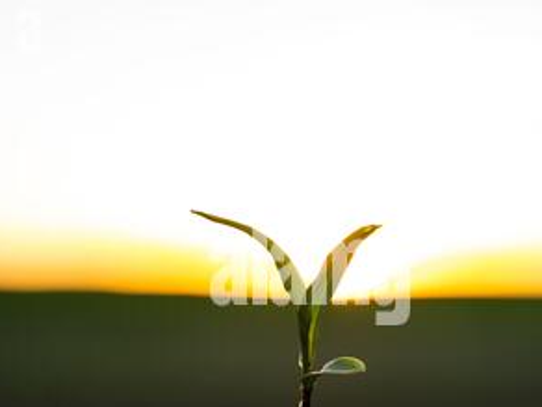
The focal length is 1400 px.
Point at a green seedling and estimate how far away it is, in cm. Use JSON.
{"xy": [309, 374], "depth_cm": 43.0}
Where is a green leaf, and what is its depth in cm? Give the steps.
Location: (273, 251)
Edges: (192, 210), (307, 290)
Span in the image = √((307 − 192)² + (290 − 210)²) = 140 px
True span ≈ 4.3 cm
Distance = focal length × true span / span in the image = 1400 × 4.3 / 140 = 43.0 cm
